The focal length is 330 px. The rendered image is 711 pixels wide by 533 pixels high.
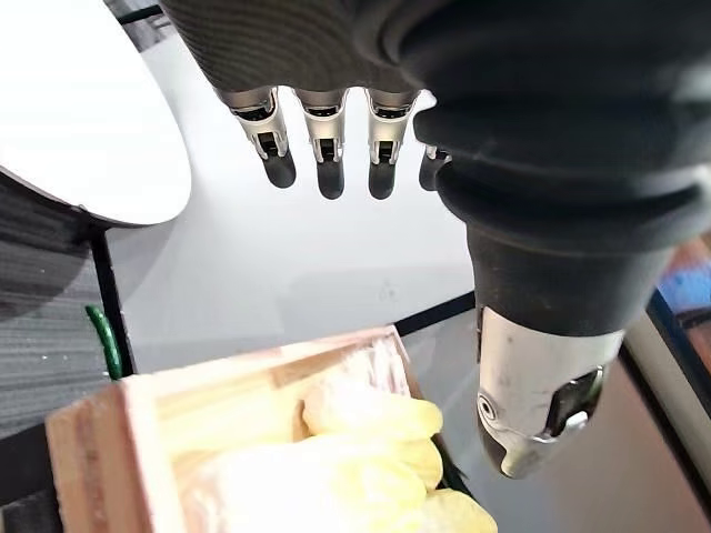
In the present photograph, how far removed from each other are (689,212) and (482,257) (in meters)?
0.04

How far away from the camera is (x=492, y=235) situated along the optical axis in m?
0.07

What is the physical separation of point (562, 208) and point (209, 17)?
0.08 meters

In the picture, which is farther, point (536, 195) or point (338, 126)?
point (338, 126)

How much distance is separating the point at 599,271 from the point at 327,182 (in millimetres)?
147

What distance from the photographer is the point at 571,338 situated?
0.08 m

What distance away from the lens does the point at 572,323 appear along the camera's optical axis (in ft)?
0.27

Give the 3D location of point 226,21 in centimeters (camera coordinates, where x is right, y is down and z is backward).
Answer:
(-2.9, -5.3, -6.9)

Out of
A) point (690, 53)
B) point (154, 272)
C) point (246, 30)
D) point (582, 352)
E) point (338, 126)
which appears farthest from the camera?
point (154, 272)

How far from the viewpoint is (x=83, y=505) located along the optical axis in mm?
164

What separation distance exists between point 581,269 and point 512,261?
0.01m

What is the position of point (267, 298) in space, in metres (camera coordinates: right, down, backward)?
(-0.231, 0.050, -0.784)

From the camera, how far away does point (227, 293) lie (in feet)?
2.60

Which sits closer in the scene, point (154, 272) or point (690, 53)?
point (690, 53)

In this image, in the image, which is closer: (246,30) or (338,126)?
(246,30)

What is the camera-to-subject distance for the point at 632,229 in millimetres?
57

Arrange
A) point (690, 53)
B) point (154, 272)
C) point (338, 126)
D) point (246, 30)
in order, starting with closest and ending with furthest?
1. point (690, 53)
2. point (246, 30)
3. point (338, 126)
4. point (154, 272)

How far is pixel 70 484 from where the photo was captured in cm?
17.0

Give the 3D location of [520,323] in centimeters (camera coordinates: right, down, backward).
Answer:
(4.3, 1.3, -9.2)

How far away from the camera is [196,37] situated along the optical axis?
0.07 meters

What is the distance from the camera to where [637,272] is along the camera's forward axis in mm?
67

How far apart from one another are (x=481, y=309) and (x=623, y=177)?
0.186ft

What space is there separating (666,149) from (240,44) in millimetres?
83
